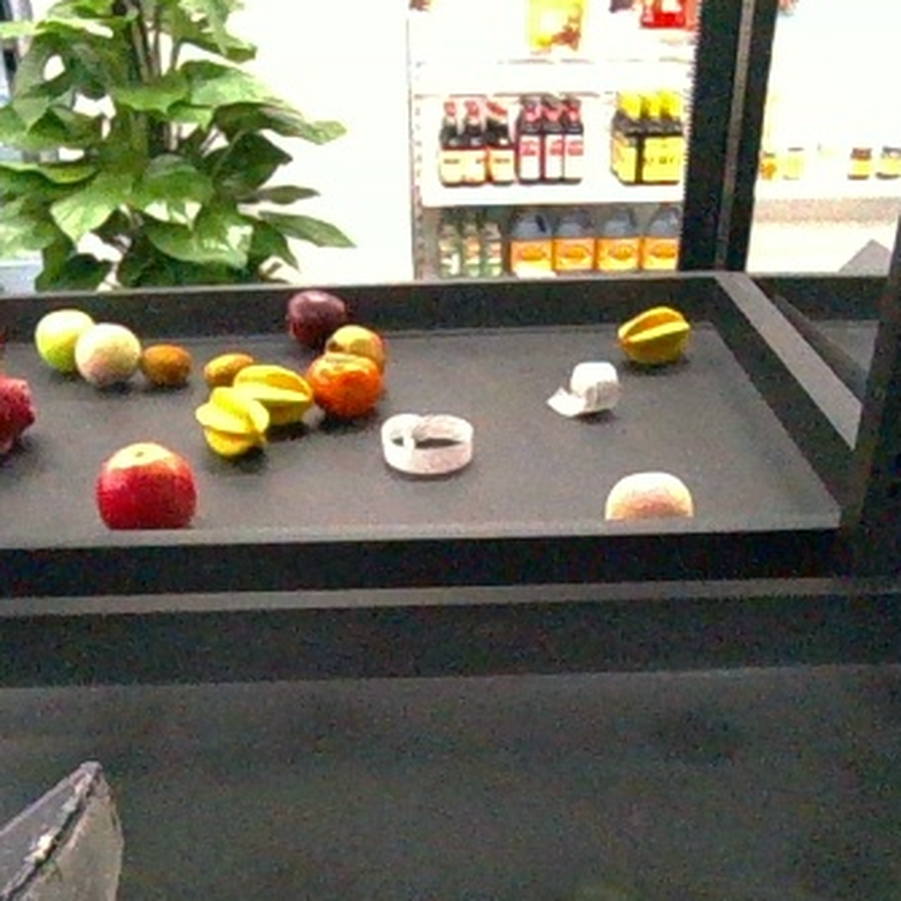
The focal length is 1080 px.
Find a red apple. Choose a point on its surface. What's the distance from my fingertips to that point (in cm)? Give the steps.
Where the fingertips would meet: at (528, 791), depth: about 10.0 cm
Red apple: at (149, 490), depth: about 100.8 cm
Forward = object depth - fingertip depth = 100.8 - 10.0 = 90.8 cm
Right of the fingertips: about -28.5 cm
Down from the fingertips: about -7.9 cm
Straight-line distance = sqrt(forward^2 + right^2 + down^2) = sqrt(90.8^2 + (-28.5)^2 + (-7.9)^2) = 95.5 cm
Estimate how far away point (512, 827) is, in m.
0.71
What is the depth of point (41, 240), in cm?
220.3
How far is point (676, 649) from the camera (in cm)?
83.6
